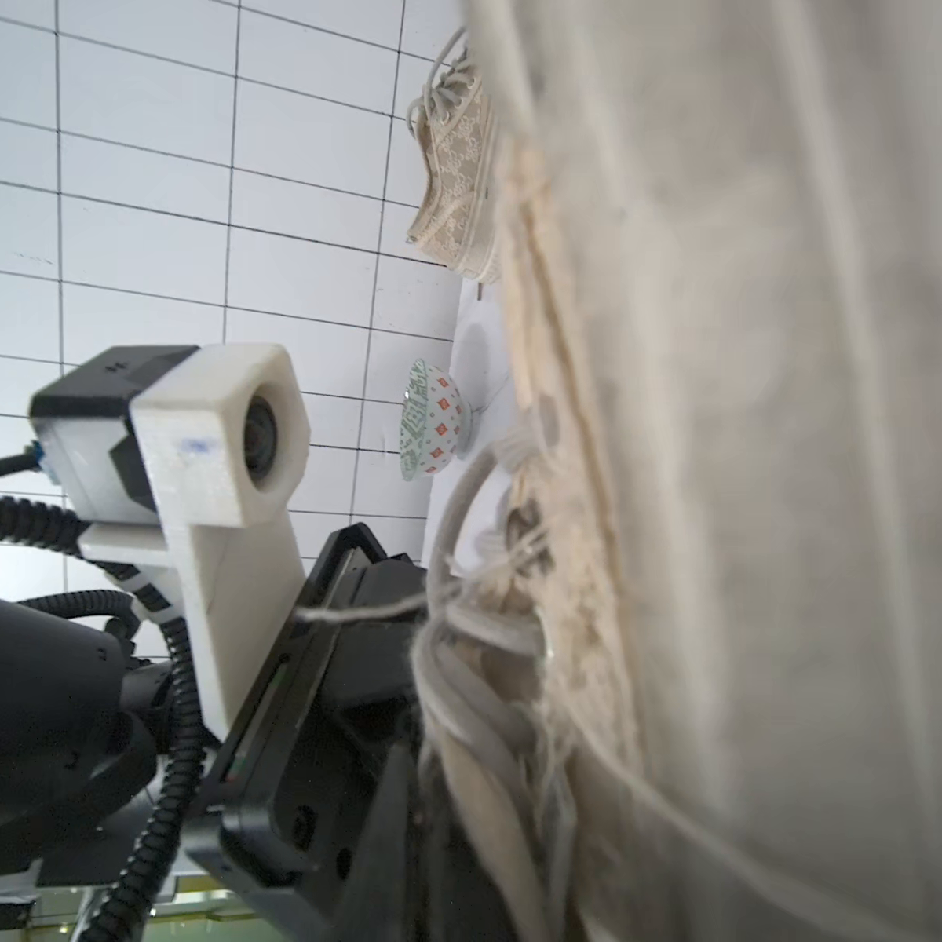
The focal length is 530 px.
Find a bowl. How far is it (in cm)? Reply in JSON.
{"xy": [436, 410], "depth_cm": 49.4}
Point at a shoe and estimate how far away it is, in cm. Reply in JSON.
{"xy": [452, 122], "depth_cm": 42.4}
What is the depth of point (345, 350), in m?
0.636
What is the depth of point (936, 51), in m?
0.047
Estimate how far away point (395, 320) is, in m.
0.639
